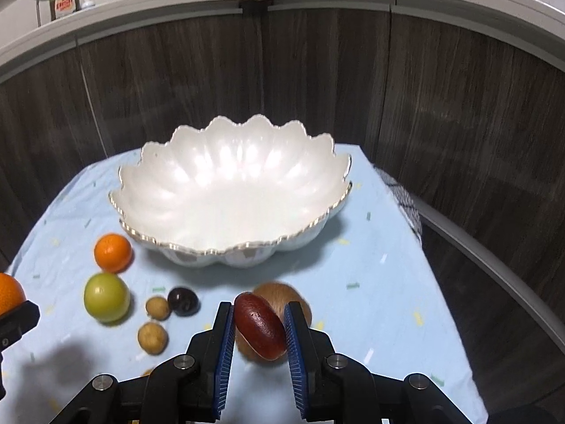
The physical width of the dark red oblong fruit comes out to 1.6 cm.
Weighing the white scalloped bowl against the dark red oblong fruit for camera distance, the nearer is the dark red oblong fruit.
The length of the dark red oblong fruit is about 3.1 cm.
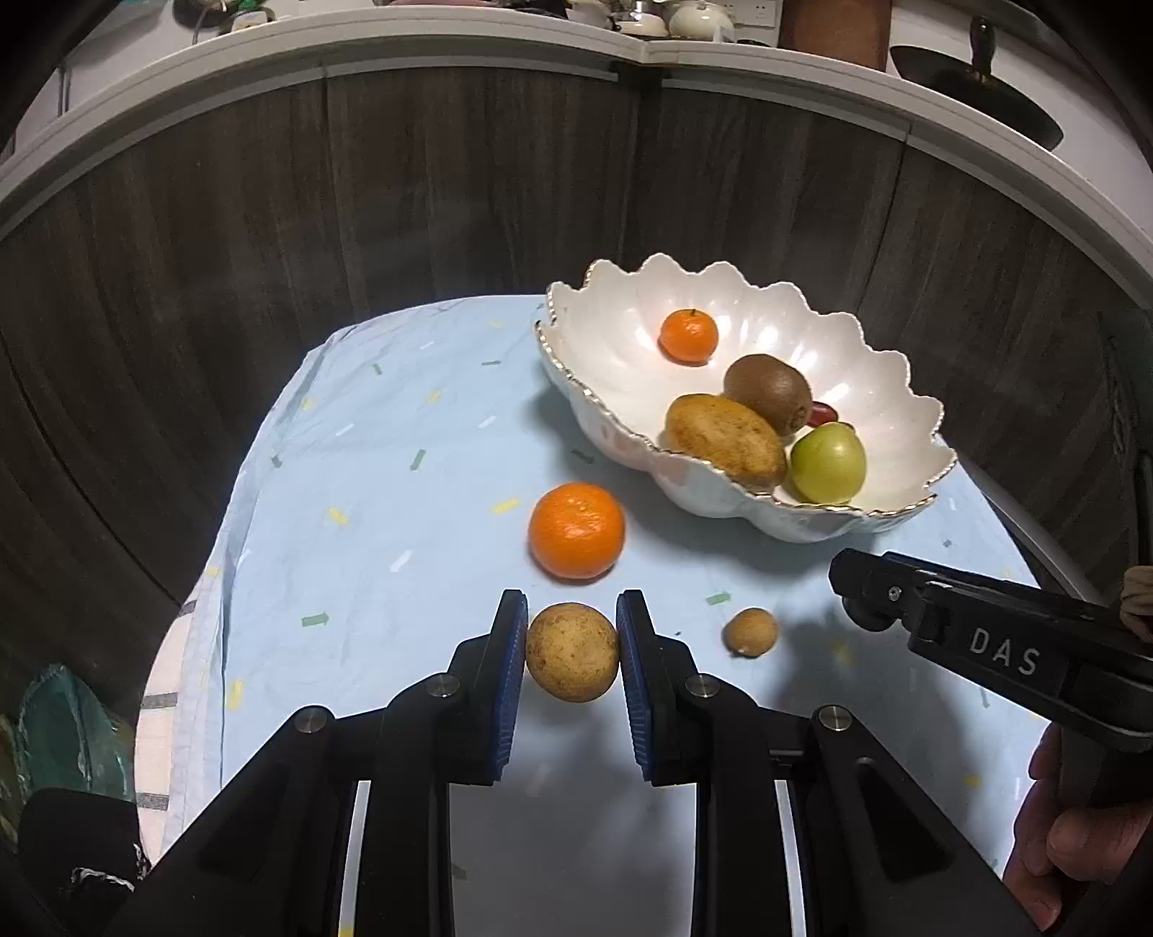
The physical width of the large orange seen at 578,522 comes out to 4.2 cm.
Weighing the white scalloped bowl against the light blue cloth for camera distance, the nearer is the light blue cloth.
